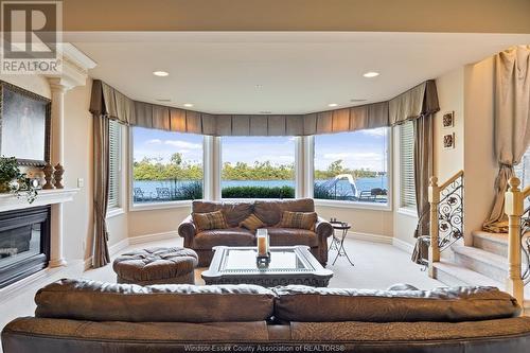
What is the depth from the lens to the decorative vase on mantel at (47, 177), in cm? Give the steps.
Opposite edges: (48, 162), (48, 189)
Real span across the line of sight ≈ 31.1 cm
Span in pixels = 189 - 162 = 27 px
Focal length ≈ 330 px
Distance from the camera = focal length · real span / span in pixels = 330 · 31.1 / 27 = 380.1 cm
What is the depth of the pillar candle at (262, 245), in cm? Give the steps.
Opposite edges: (262, 236), (262, 257)
Real span across the line of sight ≈ 22.8 cm
Span in pixels = 257 - 236 = 21 px
Distance from the camera = focal length · real span / span in pixels = 330 · 22.8 / 21 = 358.3 cm
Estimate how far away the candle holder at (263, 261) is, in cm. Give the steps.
Opposite edges: (267, 252), (267, 268)
Real span across the line of sight ≈ 16.2 cm
Span in pixels = 268 - 252 = 16 px
Distance from the camera = focal length · real span / span in pixels = 330 · 16.2 / 16 = 334.1 cm
